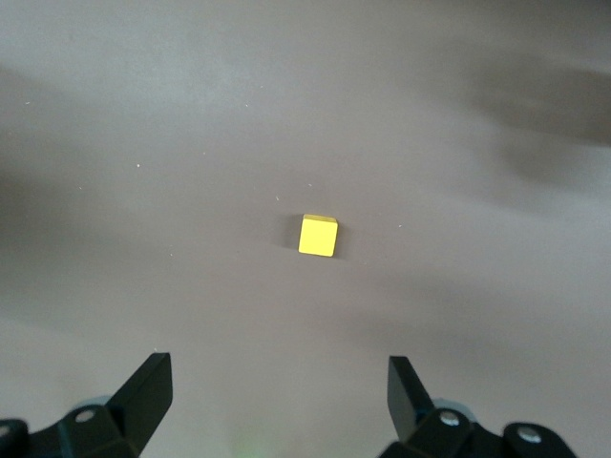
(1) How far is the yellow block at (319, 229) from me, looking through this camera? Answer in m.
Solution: 0.517
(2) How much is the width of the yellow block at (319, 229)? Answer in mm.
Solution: 49
